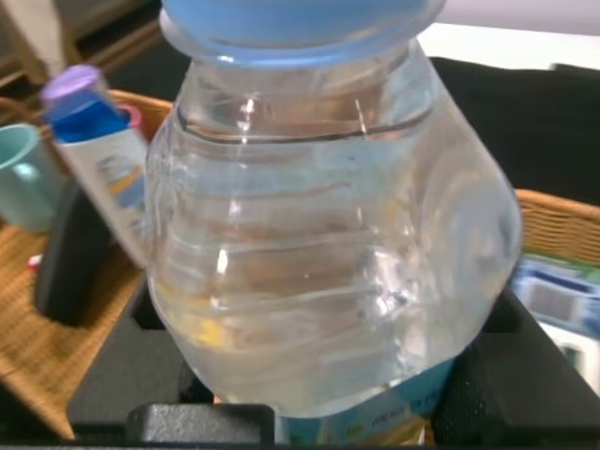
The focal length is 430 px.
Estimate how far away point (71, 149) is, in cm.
30.9
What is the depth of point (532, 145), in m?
0.44
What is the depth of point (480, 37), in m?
0.61
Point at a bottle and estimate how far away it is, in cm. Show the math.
Position in the image: (101, 145)
Edge pixels: (80, 181), (143, 140)
Apparent size = sqrt((143 - 80)^2 + (181 - 140)^2) = 75 px
Real size ≈ 5.8 cm
Depth = focal length * real size / apparent size = 430 * 5.8 / 75 = 33.3 cm
